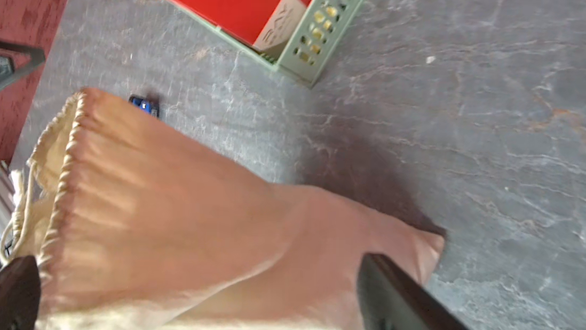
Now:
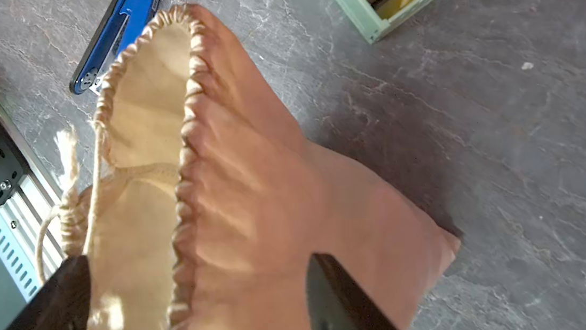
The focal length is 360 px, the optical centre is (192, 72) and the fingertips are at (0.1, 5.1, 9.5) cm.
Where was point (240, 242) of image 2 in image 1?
[118, 212]
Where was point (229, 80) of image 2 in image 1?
[112, 118]
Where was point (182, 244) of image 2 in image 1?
[60, 202]
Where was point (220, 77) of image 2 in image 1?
[102, 116]
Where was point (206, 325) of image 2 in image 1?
[84, 246]
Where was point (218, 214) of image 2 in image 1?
[96, 193]
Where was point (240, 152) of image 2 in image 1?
[125, 163]
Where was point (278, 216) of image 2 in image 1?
[165, 204]
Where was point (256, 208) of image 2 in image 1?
[138, 195]
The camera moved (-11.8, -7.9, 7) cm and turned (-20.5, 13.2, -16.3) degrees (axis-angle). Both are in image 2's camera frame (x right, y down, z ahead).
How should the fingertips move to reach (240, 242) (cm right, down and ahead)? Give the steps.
In image 1: (118, 212)
Lens distortion: small
With the camera's turn undone = (118, 212) rotated by (20.5, -13.2, 16.3) degrees = (13, 45)
Parallax in x = 13 − 240 = -227 px
Pixels from centre = 13 − 192 = -179 px
Depth = (focal length × move right − pixels from centre × move ahead) ÷ parallax = (360 × (-11.8) − (-179) × 7) ÷ (-227) = (-4248 − (-1253)) ÷ (-227) = -2995 ÷ (-227) = 13.2 cm
Right of the camera ≈ 1.8 cm
Down from the camera ≈ 5.8 cm
Offset = (right, down, depth) − fingertips = (1.8, 5.8, 13.2) − (0.1, 5.1, 9.5) = (1.7, 0.7, 3.7) cm
Would closing now pinch that exact spot? no
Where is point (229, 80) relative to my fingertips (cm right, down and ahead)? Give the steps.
In image 1: (112, 118)
Lens distortion: small
With the camera's turn undone = (112, 118) rotated by (20.5, -13.2, 16.3) degrees = (23, -54)
Parallax in x = 23 − 229 = -206 px
Pixels from centre = 23 − 192 = -169 px
Depth = (focal length × move right − pixels from centre × move ahead) ÷ parallax = (360 × (-11.8) − (-169) × 7) ÷ (-206) = (-4248 − (-1183)) ÷ (-206) = -3065 ÷ (-206) = 14.9 cm
Right of the camera = (x − centre x) × depth ÷ focal length = (229 − 192) × 14.9 ÷ 360 = 1.5 cm
Down from the camera = (y − centre y) × depth ÷ focal length = (80 − 72) × 14.9 ÷ 360 = 0.3 cm
Offset = (right, down, depth) − fingertips = (1.5, 0.3, 14.9) − (0.1, 5.1, 9.5) = (1.4, -4.8, 5.4) cm
Would closing now pinch that exact spot? no
